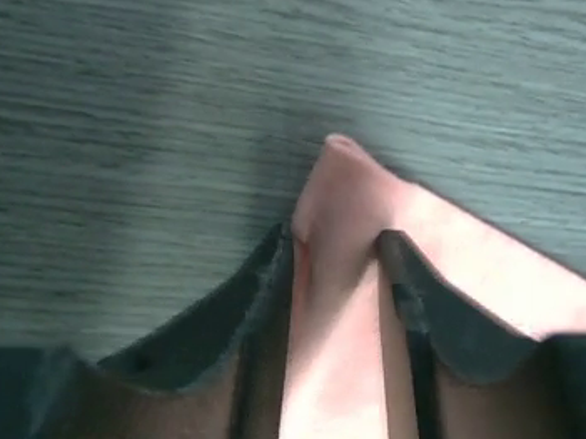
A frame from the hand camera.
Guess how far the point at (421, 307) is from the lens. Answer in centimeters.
9.5 cm
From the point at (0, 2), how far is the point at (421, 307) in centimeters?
10.4 cm
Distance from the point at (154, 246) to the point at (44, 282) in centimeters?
2.5 cm
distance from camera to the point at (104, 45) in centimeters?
13.9 cm
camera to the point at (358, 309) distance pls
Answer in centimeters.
16.0 cm
